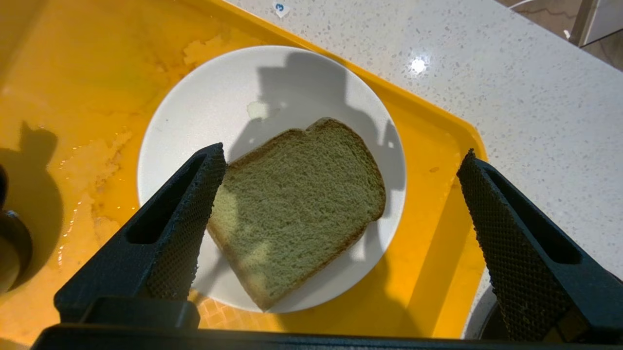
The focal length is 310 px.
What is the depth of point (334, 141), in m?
0.237
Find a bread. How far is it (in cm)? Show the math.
Position in the image: (299, 201)
Endpoints: (224, 255), (367, 149)
Size in the image = √((367 − 224)² + (255 − 149)²) = 178 px
Real size ≈ 13.2 cm
Distance = focal length × real size ÷ size in the image = 310 × 13.2 ÷ 178 = 23.0 cm
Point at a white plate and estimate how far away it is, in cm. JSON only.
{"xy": [258, 93], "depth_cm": 23.9}
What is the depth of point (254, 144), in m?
0.243
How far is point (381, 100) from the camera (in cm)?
26.9
